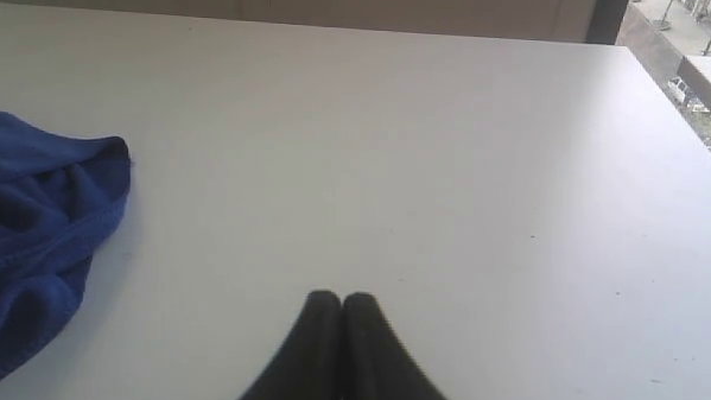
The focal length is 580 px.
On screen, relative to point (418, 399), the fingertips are higher.
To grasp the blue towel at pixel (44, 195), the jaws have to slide left.
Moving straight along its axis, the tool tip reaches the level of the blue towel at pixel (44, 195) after 26.5 cm.
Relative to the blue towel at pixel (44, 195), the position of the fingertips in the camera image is lower.
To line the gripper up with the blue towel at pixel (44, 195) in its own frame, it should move 19.3 cm left and 7.4 cm down.
